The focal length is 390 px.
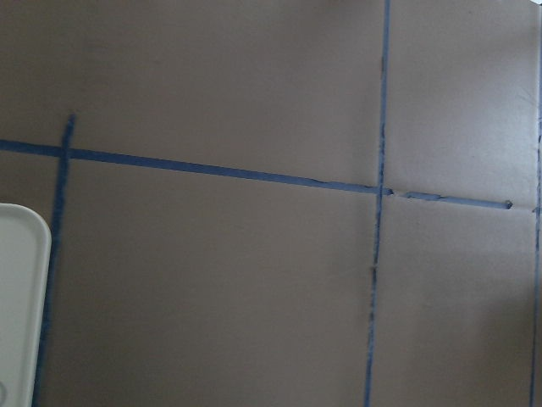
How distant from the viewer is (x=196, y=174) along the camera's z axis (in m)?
0.436

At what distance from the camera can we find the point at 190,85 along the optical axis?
0.439m

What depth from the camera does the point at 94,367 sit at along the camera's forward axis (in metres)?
0.370

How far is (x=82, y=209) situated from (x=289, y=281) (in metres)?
0.256

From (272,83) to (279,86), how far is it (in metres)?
0.011

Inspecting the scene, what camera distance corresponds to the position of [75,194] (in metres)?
0.368

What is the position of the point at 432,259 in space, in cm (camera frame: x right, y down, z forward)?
(24.2, 8.0, 59.3)

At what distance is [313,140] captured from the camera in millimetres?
540

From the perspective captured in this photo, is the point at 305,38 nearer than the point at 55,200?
No

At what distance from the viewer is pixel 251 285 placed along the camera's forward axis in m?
0.469

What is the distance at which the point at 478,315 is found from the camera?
618 millimetres

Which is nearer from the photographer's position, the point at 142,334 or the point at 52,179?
the point at 52,179

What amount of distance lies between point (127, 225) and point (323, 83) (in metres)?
0.330

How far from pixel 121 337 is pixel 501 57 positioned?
71.4cm

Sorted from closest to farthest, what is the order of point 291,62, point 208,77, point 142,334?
point 142,334, point 208,77, point 291,62

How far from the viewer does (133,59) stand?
40.5cm

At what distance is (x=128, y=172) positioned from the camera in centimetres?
39.6

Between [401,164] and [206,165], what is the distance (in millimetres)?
306

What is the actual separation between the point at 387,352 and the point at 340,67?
1.341 feet

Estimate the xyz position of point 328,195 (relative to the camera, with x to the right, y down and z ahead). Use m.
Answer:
(0.079, -0.014, 0.550)

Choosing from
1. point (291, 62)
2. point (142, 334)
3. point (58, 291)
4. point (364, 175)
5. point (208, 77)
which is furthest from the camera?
point (364, 175)

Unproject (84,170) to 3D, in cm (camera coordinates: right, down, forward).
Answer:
(-17.8, -3.3, 37.4)

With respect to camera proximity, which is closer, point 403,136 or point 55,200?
point 55,200
